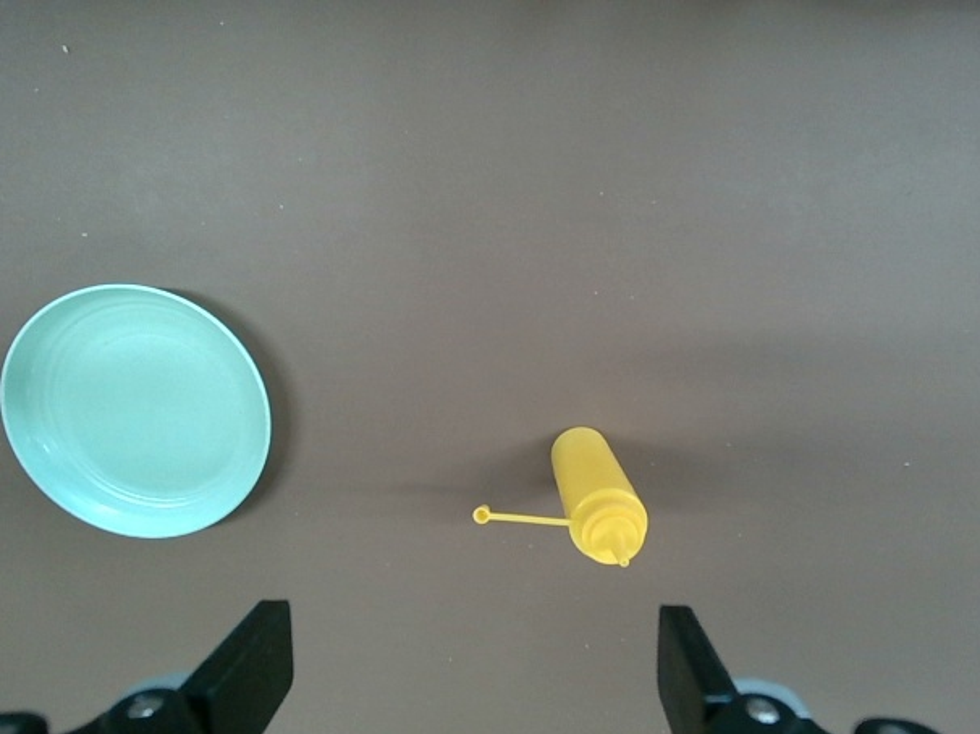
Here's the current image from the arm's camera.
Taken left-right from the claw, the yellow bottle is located 6.2cm right.
